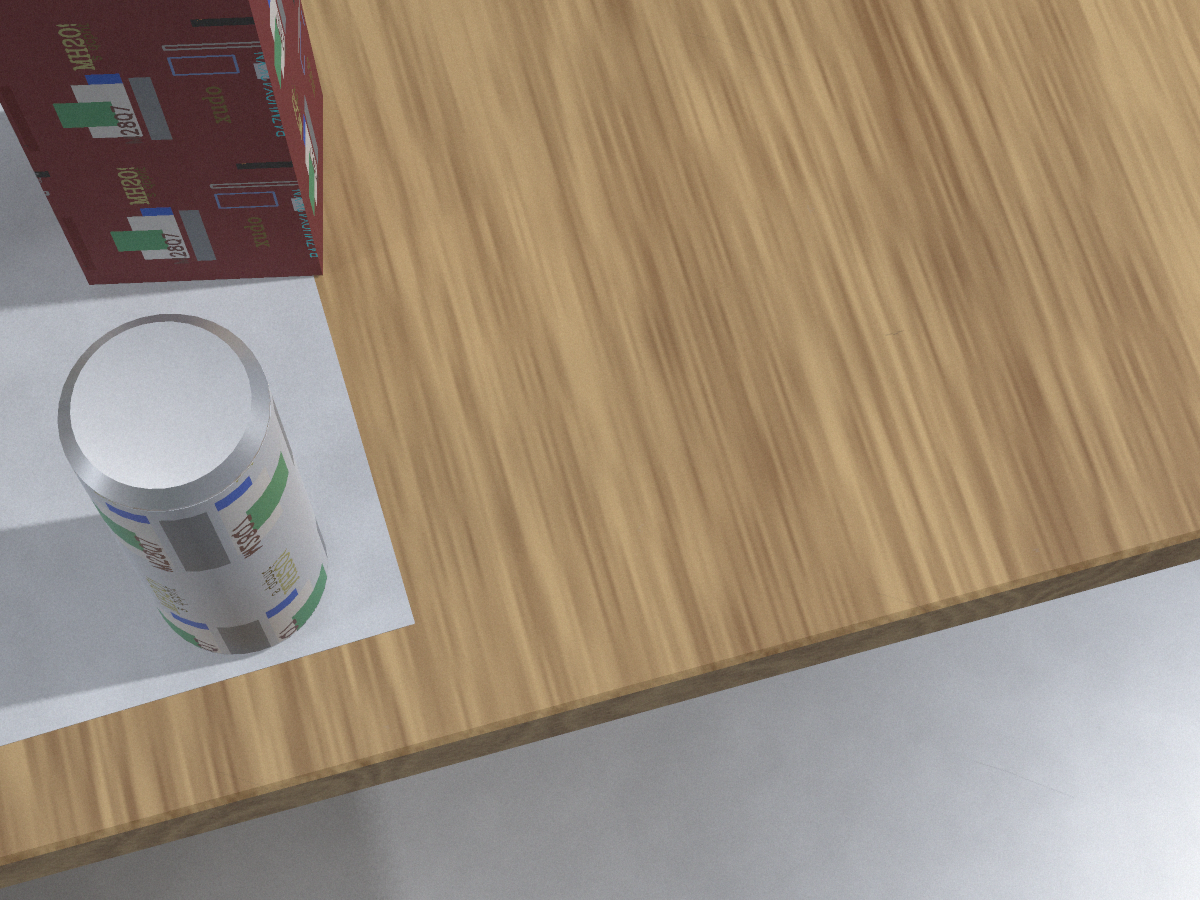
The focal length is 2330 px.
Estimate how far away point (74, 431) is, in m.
0.574
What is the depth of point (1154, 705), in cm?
145.8
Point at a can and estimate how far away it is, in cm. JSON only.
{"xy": [196, 480], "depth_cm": 56.9}
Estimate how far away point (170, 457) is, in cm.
57.2
